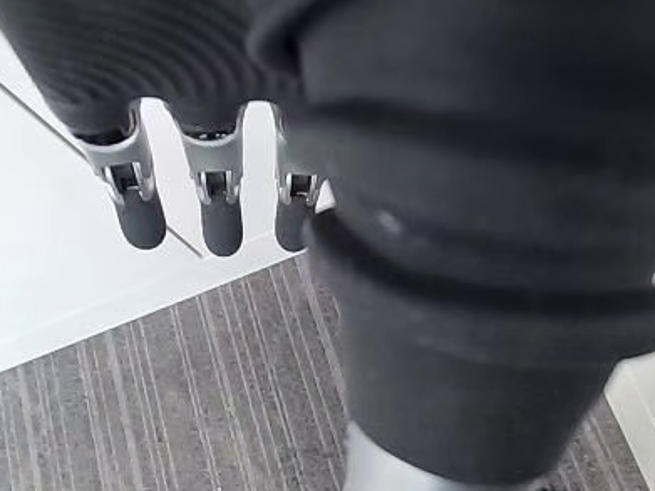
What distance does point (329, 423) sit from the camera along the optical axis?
2.050 ft

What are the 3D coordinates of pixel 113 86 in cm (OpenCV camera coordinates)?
(-3.8, -2.8, 9.1)

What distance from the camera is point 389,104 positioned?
0.213ft

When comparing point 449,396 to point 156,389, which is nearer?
point 449,396

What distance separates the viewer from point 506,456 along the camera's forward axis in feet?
0.265

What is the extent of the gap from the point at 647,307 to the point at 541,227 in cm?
1.9

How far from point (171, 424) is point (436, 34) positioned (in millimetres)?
701

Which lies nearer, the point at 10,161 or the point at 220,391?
the point at 10,161

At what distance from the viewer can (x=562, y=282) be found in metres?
0.066

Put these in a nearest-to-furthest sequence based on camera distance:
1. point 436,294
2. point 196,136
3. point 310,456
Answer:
point 436,294 < point 196,136 < point 310,456

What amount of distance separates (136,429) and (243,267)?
27.3 cm

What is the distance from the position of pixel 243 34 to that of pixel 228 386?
2.106 ft

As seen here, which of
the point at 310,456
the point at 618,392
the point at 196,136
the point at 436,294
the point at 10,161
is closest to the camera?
the point at 436,294

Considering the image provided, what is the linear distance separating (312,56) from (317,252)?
0.027m

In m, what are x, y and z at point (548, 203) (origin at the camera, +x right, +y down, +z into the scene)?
(0.026, -0.005, 0.062)

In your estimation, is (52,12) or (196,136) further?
(196,136)

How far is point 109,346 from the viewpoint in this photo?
2.363 feet

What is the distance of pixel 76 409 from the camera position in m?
0.702

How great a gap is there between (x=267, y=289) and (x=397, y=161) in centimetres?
64.2

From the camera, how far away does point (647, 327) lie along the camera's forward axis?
0.067 metres

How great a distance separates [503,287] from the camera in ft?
0.219

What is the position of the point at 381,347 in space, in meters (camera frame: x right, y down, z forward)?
(0.008, 0.015, 0.073)

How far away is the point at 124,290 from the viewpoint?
650 millimetres
